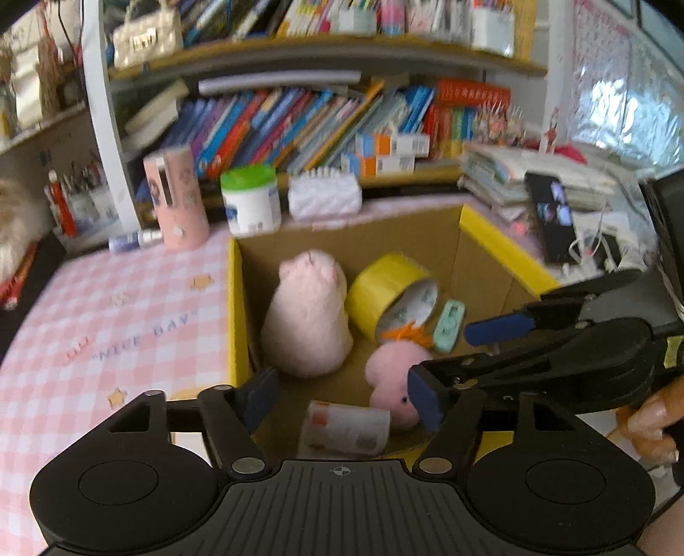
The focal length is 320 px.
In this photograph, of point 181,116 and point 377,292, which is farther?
point 181,116

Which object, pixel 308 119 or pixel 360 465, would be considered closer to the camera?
pixel 360 465

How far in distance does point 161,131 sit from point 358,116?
381mm

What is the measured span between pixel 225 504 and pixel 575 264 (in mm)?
532

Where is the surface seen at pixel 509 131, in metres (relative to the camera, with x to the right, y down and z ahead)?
(0.388, -0.382, 0.606)

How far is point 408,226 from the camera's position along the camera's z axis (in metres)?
0.30

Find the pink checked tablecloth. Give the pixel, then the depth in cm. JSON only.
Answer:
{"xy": [107, 308], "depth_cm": 36.8}

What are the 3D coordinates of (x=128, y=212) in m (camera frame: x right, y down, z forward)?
(-0.394, -0.151, 0.477)

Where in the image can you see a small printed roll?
(346, 428)

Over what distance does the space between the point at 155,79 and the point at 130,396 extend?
559mm

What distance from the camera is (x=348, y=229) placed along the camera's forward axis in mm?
291

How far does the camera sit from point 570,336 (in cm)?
11.6

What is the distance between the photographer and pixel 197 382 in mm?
283

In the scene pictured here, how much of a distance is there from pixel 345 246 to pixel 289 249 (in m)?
0.05

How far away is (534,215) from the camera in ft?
1.39

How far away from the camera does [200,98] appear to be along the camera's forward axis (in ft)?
1.57

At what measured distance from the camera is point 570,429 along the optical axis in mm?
64

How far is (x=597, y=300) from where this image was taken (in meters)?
0.14

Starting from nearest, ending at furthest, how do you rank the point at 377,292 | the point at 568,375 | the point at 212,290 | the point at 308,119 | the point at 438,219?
the point at 568,375
the point at 377,292
the point at 438,219
the point at 212,290
the point at 308,119
